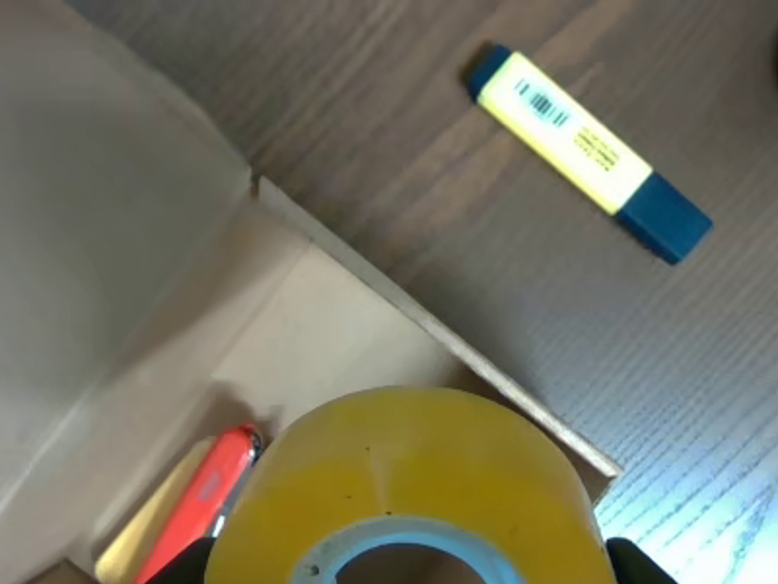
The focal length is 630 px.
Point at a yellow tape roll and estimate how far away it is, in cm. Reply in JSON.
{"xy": [409, 466], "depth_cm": 7.5}
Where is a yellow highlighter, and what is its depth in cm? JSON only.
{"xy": [512, 88], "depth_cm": 25.5}
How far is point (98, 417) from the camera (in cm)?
18.5
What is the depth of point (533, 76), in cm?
25.4
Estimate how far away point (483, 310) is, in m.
0.274
